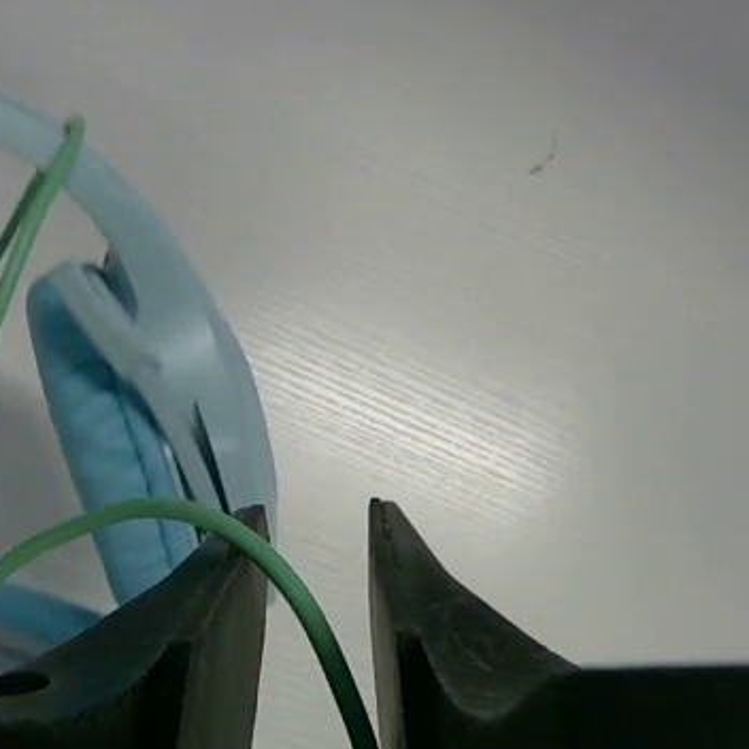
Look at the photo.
In the camera image, which side of the hand is the headphones near column 152, row 394 on: right or left? -> left
Holding the padded ear cup near column 109, row 433 in place, would the gripper need a rightward shift to come in line with it? -> nope
